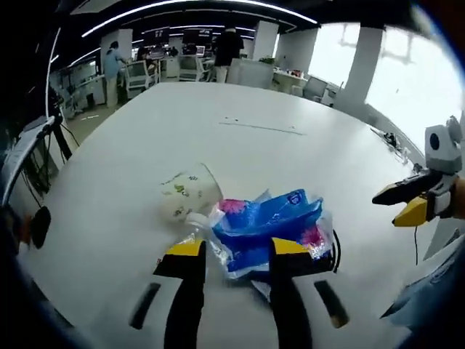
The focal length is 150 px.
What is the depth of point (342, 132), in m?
0.599
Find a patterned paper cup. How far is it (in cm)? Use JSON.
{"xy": [189, 192], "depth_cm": 17.9}
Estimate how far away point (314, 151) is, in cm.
40.5
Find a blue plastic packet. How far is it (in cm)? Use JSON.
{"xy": [269, 227], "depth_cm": 15.6}
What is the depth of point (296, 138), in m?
0.444
